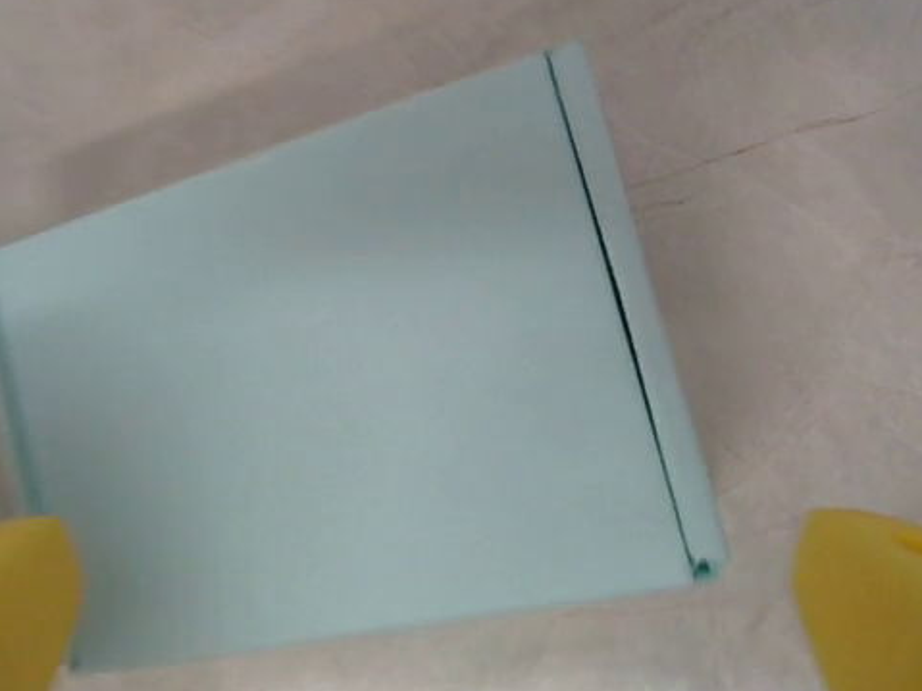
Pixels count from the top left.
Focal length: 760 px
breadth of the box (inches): 3.9
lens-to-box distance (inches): 6.1
